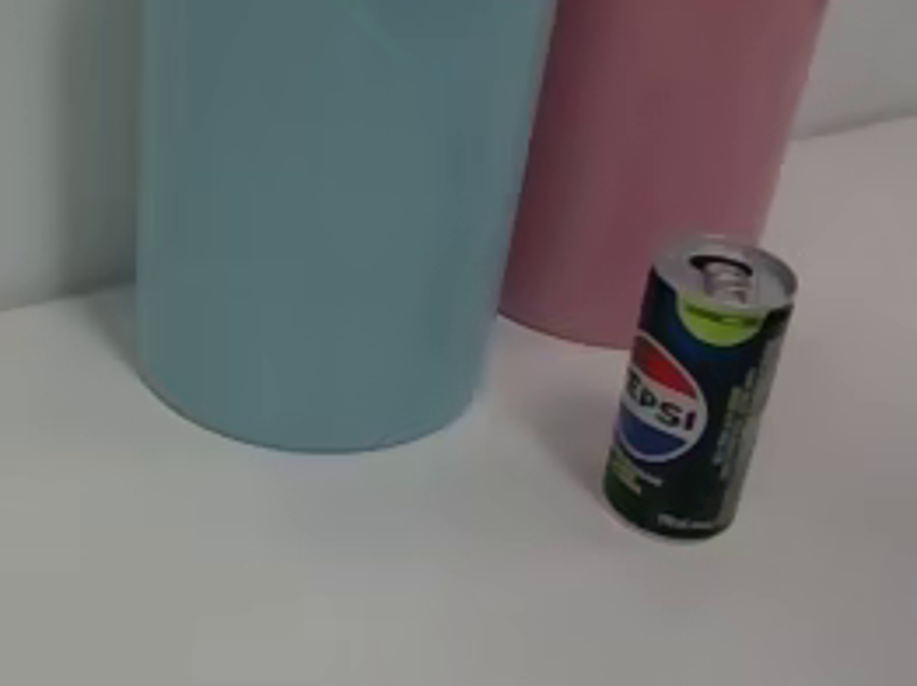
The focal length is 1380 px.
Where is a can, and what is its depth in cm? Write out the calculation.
Location: (701, 383)
Endpoints: (659, 537), (733, 241)
Apparent size = √((733 − 659)² + (537 − 241)²) = 305 px
Physical size ≈ 11.0 cm
Depth = focal length × physical size / apparent size = 1380 × 11.0 / 305 = 49.8 cm
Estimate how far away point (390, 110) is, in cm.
46.1
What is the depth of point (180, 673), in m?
0.41
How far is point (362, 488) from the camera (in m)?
0.51
